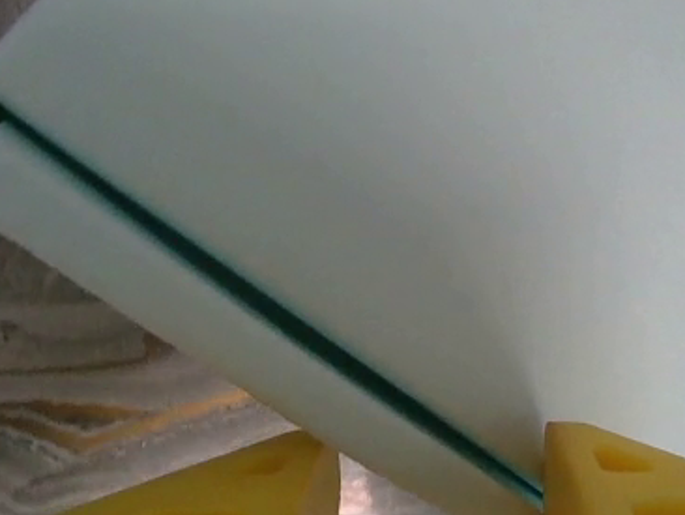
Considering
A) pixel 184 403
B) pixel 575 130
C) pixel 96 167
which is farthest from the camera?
pixel 184 403

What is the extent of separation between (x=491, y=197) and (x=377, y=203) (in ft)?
0.049

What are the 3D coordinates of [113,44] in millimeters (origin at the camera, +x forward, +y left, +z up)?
(68, 21, 20)

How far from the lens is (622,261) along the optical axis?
0.095m

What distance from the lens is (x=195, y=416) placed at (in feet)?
0.388

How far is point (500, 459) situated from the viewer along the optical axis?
90 millimetres

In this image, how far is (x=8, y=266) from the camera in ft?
0.343

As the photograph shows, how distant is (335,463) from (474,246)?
1.24 inches

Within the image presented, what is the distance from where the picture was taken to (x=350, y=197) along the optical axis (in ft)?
0.259

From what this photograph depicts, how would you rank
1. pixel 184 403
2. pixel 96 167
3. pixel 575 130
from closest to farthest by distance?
pixel 96 167, pixel 575 130, pixel 184 403

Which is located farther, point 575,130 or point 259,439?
point 259,439

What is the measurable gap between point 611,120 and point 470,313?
0.032m

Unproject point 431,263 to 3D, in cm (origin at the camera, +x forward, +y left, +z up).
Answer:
(8.3, -1.0, -0.1)

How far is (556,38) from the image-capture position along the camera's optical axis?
8.7 centimetres

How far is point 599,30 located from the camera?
8.9 centimetres

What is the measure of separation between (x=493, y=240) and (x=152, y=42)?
43mm

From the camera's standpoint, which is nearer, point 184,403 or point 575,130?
point 575,130

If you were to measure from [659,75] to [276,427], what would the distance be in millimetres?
80

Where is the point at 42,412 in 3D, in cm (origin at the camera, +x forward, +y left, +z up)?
(10.9, 4.1, -2.1)

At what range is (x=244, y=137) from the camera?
0.242 ft

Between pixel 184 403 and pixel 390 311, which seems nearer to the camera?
pixel 390 311

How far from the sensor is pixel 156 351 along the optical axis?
0.114 m

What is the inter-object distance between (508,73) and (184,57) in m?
0.038
